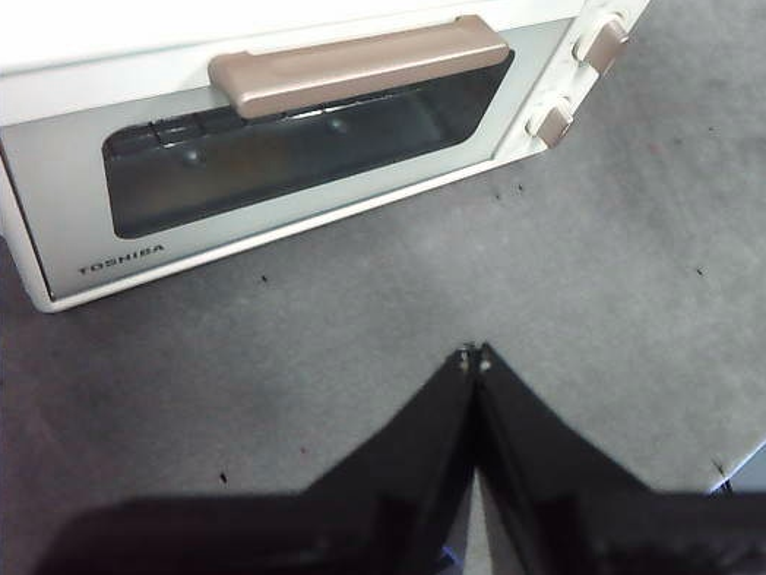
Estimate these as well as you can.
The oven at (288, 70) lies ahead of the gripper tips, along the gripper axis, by 16.0 cm.
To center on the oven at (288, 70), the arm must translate left.
